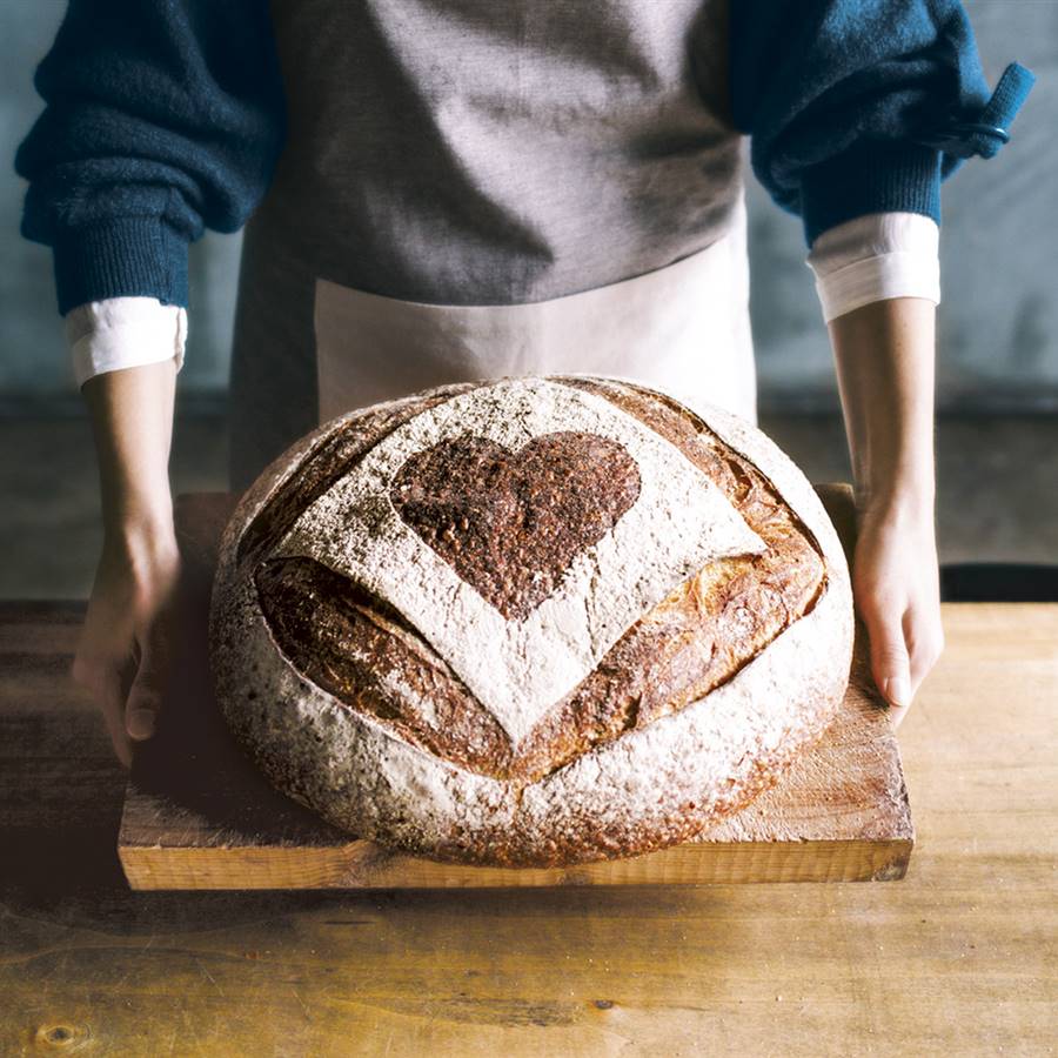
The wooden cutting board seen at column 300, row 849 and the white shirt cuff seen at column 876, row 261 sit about 0.512m from each other.
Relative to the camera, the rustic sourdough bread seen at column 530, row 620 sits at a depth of 0.894m.
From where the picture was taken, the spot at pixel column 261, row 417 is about 1.326m away.
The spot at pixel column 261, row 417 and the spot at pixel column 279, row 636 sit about 0.431m from each other.
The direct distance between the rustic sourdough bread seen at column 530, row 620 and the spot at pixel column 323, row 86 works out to 0.432m.
